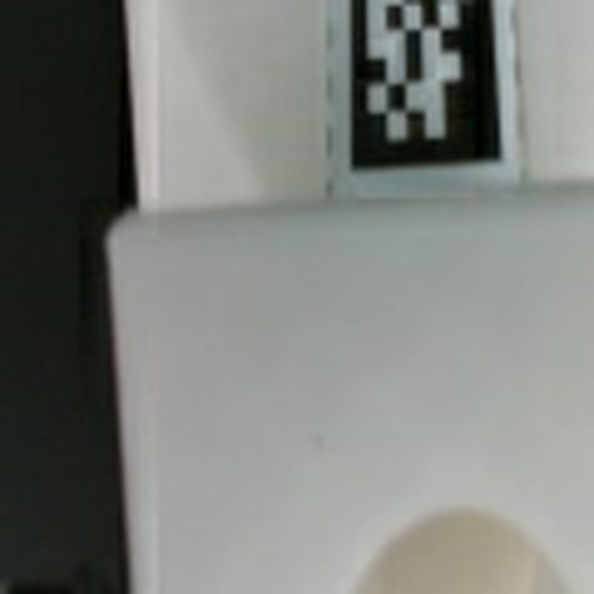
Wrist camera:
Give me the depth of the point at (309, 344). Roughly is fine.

about 7 centimeters

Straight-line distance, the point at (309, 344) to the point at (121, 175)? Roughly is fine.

about 7 centimeters

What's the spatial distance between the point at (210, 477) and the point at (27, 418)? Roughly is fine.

about 8 centimeters

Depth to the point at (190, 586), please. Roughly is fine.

about 7 centimeters

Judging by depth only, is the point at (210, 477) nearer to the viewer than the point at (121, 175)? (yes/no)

yes

